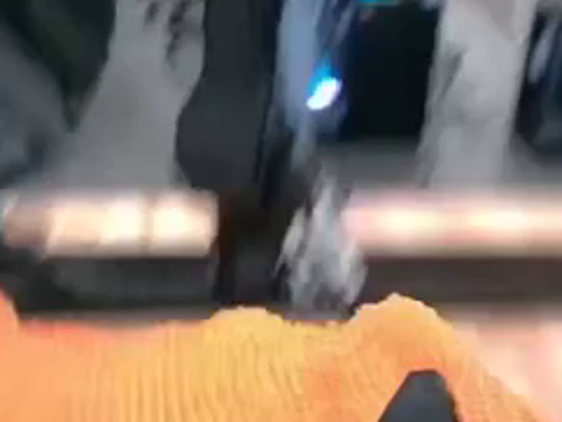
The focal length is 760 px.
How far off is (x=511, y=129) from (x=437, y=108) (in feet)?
1.016

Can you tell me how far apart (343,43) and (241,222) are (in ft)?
6.427

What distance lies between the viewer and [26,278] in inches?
22.76

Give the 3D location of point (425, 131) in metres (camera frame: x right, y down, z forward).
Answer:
(0.530, -0.285, 2.733)

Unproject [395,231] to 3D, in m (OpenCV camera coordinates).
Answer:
(0.106, 0.019, 0.684)

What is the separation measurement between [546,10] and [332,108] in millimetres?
789

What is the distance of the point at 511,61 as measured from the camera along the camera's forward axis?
11.123 feet

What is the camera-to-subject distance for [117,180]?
2.422 meters

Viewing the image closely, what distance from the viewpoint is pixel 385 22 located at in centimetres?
241.3

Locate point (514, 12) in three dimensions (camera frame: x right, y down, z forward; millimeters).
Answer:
(1243, -1048, 3987)

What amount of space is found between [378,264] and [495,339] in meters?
0.119

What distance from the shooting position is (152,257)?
621 mm

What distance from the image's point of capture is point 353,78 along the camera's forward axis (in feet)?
8.182

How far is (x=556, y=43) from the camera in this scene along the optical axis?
246.9 cm

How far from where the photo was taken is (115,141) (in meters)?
2.664

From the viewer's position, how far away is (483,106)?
9.707 ft
